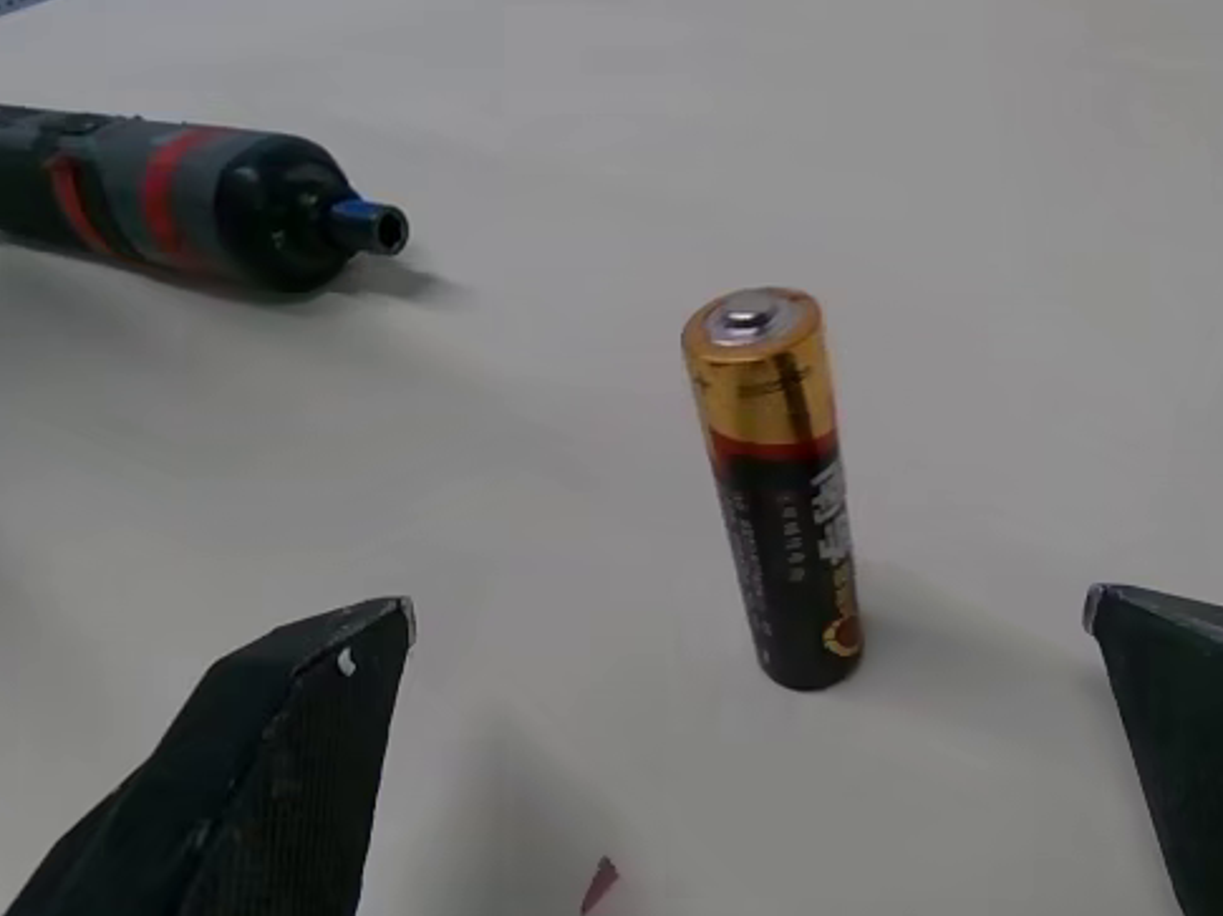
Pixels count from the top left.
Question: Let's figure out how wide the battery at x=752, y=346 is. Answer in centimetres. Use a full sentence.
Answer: Measured across, the battery at x=752, y=346 comes to 1.3 centimeters.

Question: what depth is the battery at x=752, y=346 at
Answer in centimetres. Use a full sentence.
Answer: The range from the camera to the battery at x=752, y=346 is 9.4 centimeters.

